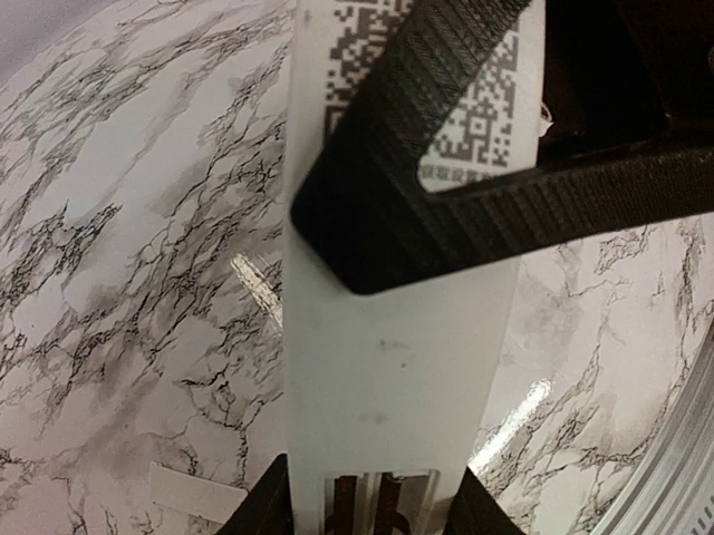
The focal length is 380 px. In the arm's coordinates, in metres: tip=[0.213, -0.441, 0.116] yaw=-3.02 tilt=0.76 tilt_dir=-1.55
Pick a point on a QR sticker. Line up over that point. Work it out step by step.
QR sticker: at (470, 149)
Going straight down, the gripper lands at: (367, 470)
Error right in the image ≈ 0.007 m
Error up in the image ≈ 0.047 m
Image right, in the arm's axes = (cos(yaw), sin(yaw)) = (cos(-3.02), sin(-3.02)) = (-0.993, -0.121)
Image up, in the arm's axes = (-sin(yaw), cos(yaw)) = (0.121, -0.993)
Move = error right * image right + error up * image up = 0.007 * (-0.993, -0.121) + 0.047 * (0.121, -0.993) = (-0.001, -0.048) m
Target = tip + move = (0.213, -0.441) + (-0.001, -0.048) = (0.212, -0.489) m
Length of the move = sqrt((-0.001)^2 + (-0.048)^2) = 0.048 m
Lined up before moving (within 0.02 m)? 0.048 >= 0.02, so no
